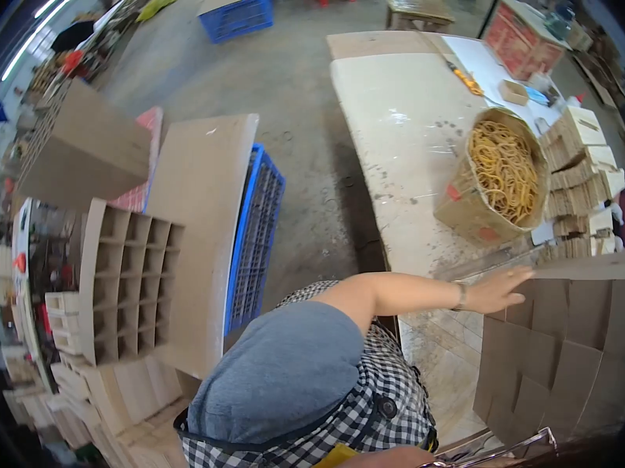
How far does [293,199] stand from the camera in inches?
53.71

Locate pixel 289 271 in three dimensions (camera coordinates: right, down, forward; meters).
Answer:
(-0.127, 0.210, 1.328)

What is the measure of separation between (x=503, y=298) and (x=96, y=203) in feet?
3.431

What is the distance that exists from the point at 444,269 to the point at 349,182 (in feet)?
2.857

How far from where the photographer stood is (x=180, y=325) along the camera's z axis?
0.882 metres

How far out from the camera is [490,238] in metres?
0.481

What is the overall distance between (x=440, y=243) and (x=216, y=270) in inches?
31.33

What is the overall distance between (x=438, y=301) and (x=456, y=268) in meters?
0.285

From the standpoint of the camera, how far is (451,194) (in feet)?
1.530

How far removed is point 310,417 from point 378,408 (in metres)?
0.073

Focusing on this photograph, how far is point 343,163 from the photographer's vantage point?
1.361 meters

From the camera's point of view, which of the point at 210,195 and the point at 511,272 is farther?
the point at 210,195

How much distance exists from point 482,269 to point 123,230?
1.084 meters

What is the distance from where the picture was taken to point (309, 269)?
1.303m

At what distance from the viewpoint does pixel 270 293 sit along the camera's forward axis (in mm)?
1351

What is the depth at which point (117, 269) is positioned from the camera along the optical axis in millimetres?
570

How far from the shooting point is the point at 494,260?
1.770 ft

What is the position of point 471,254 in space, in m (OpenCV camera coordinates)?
(0.443, 0.058, 0.561)

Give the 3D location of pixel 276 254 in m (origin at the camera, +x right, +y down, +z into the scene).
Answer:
(-0.204, 0.114, 1.348)
